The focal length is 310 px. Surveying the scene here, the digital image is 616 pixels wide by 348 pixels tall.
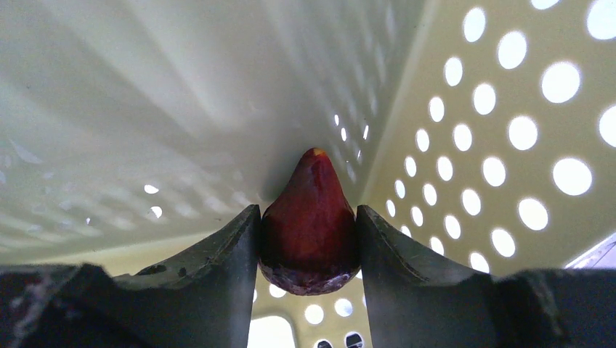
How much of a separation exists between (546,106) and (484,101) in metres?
0.019

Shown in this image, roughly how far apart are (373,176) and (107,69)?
0.400ft

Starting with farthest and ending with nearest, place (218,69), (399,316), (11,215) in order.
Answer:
1. (11,215)
2. (218,69)
3. (399,316)

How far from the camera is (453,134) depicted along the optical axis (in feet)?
0.361

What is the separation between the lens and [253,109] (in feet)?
0.382

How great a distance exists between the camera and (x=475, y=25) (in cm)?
9.1

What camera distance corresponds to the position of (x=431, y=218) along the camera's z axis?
0.130 metres

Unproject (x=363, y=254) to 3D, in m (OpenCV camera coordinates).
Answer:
(0.022, 0.032, 0.127)

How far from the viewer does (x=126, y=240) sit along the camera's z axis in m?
0.151

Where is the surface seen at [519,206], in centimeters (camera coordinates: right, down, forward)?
(6.1, 0.9, 9.1)

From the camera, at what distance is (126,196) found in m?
0.132

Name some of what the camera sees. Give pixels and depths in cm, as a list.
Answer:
- dark red toy fruit (312, 196): 12.6 cm

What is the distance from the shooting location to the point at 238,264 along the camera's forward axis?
97mm

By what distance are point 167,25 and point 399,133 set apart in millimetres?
98

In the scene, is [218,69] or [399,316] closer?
[399,316]

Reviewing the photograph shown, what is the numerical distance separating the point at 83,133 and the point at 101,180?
2.4 cm

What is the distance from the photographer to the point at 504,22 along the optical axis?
83 mm

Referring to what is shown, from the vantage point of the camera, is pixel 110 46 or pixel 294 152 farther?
pixel 294 152
